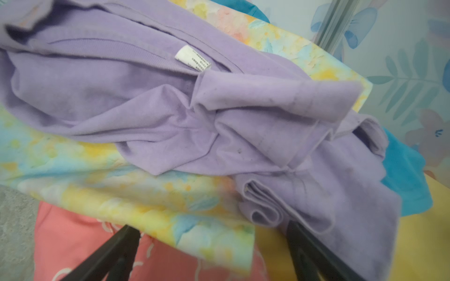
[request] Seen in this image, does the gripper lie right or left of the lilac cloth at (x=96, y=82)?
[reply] Right
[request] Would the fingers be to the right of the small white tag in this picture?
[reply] Yes
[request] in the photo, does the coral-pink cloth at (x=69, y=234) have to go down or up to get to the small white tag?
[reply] Up
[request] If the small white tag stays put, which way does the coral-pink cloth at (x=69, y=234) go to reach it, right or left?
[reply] Right
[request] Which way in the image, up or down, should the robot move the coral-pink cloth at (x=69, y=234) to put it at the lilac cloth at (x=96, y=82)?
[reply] Up
